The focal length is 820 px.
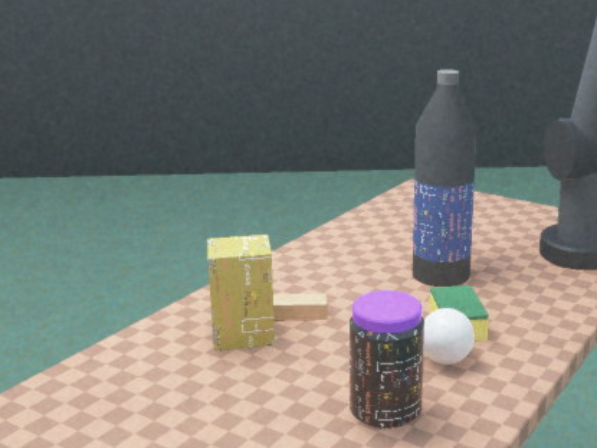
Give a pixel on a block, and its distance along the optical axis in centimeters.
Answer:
(299, 307), 111.0 centimeters

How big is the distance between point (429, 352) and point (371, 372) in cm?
14.5

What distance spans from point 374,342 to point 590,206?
0.547m

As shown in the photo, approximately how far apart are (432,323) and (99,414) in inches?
15.05

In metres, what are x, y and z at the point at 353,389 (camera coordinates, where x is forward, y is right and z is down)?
(0.886, 0.059, 0.177)

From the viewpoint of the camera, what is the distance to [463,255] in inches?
46.78

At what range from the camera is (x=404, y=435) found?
0.868 m

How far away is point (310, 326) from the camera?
1102 mm

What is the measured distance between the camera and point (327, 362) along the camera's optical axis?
3.328 feet

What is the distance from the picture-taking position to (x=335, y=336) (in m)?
1.073

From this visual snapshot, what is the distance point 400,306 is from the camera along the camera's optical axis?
863 mm

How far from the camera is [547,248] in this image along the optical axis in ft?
4.127

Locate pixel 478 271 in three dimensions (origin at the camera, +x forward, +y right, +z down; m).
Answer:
(1.242, 0.276, 0.074)

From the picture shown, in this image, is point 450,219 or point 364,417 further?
point 450,219

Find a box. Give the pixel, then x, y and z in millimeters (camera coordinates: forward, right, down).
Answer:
(240, 291), at (1027, -68, 82)

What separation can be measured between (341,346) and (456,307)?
156 mm

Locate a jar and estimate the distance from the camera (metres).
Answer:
(386, 359), 0.845 metres

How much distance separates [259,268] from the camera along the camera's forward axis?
1.019 metres

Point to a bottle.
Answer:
(443,186)
